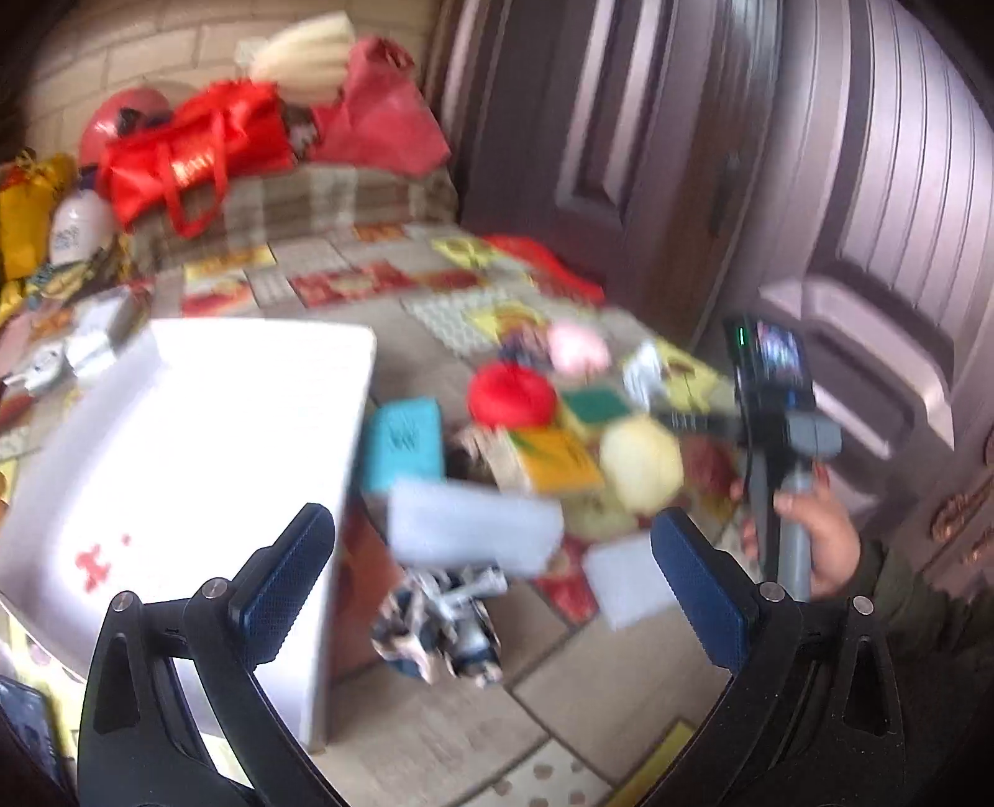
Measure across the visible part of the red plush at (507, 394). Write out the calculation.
Real size ≈ 6.8 cm
Opposite edges: (466, 392), (557, 398)
Apparent size = √((557 − 466)² + (398 − 392)²) = 91 px
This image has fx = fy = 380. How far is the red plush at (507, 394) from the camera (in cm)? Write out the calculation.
Distance from the camera = focal length × real size / apparent size = 380 × 6.8 / 91 = 28.4 cm
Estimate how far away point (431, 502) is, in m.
0.181
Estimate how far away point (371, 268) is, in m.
0.524
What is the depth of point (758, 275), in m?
0.546
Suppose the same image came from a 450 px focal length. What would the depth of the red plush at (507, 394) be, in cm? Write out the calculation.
Distance from the camera = focal length × real size / apparent size = 450 × 6.8 / 91 = 33.6 cm
